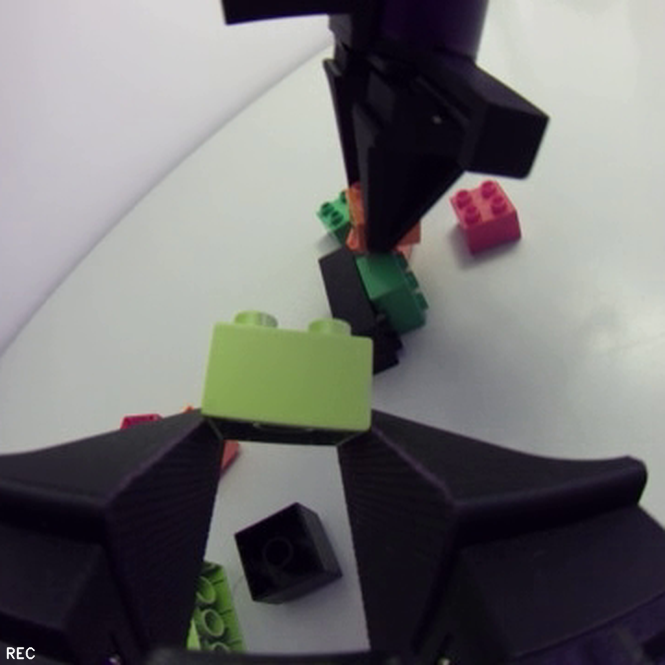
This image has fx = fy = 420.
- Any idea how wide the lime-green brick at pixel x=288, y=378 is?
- 19 mm
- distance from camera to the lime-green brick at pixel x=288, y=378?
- 81 mm
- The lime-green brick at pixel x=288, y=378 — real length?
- 33 mm
